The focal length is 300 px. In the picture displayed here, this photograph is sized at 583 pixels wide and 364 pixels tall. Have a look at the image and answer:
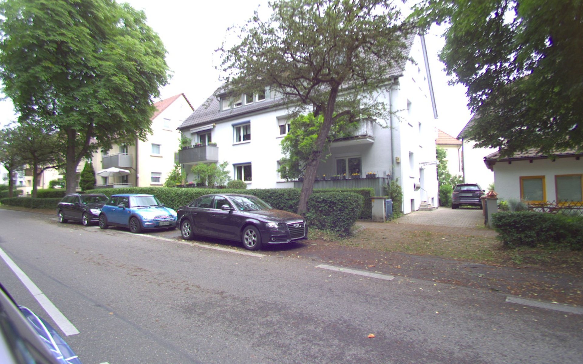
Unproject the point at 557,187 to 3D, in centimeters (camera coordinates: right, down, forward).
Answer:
(1063, 25, 1190)

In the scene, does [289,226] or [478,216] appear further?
[478,216]

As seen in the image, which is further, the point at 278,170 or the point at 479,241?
the point at 278,170

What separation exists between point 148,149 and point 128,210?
2170 cm

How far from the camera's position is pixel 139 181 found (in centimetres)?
2997

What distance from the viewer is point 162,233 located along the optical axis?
11.0 metres

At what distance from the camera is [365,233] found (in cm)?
982

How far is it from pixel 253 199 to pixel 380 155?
30.5ft

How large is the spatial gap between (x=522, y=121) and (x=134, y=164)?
3099cm

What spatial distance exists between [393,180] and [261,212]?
970cm

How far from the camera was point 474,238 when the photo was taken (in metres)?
8.60

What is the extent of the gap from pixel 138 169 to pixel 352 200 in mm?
26790

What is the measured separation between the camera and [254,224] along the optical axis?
25.0ft

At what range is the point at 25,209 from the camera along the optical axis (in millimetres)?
28013

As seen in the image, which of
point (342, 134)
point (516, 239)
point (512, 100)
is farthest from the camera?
point (342, 134)

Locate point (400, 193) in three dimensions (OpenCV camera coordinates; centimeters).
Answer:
(533, 55, 1417)

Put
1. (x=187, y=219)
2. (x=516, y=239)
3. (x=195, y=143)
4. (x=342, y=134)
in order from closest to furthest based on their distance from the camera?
(x=516, y=239)
(x=187, y=219)
(x=342, y=134)
(x=195, y=143)

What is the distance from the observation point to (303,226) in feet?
25.8

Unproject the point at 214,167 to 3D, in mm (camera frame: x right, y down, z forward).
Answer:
(-4828, -868, 20110)

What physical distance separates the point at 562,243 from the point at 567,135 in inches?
105

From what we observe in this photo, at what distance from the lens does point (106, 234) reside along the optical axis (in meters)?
10.8

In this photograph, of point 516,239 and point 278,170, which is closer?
point 516,239

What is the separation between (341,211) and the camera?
924cm
